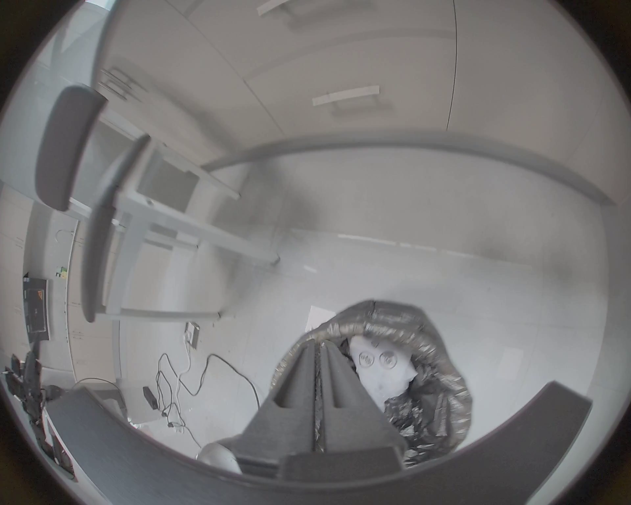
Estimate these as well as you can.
[request] What's farther from the viewpoint: the point at column 380, row 351 or the point at column 397, row 248?
[reply] It's the point at column 397, row 248.
[request] The point at column 337, row 227 — depth?
[reply] 0.466 m from the camera.
[request] What's the distance from my viewpoint to the point at column 349, row 114?
[reply] It's 0.349 m away.
[request] From the camera, how far is the point at column 266, row 98?
[reply] The depth is 0.336 m.
